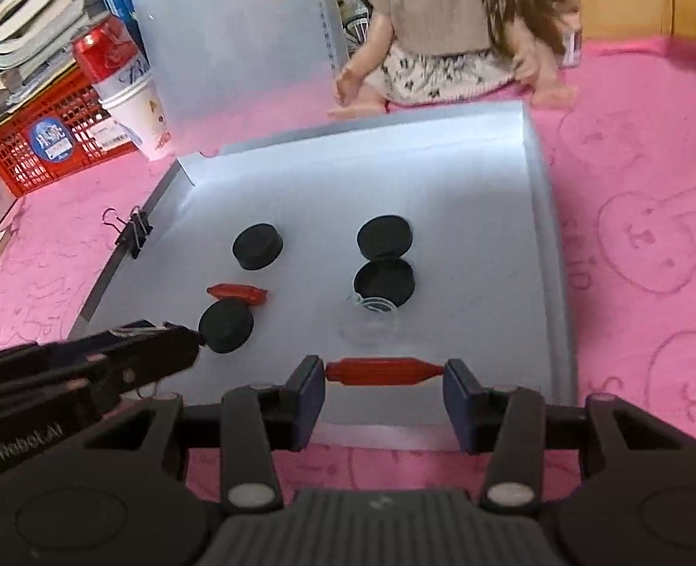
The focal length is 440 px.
In terms of depth, which comes first from the camera: pixel <288, 433> or the doll at <448, 12>? Answer: Pixel <288, 433>.
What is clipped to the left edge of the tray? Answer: A black binder clip
Of pixel <359, 353> and pixel <290, 26>, which lies nearer to the camera? Answer: Pixel <359, 353>.
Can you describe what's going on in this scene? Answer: A robot gripper holds a small red object between its two dark fingers above a shallow, light grey tray. Several black round pieces, another red piece and a small clear item lie in the tray. Behind it are a seated doll, a red can, a paper cup and a red basket of papers.
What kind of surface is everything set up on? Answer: A pink cloth with faint cartoon-like outlines covers the surface.
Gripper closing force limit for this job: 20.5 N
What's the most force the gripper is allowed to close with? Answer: 20.5 N
whats closer to the camera pixel <159, 241> or pixel <684, 248> Answer: Pixel <684, 248>.
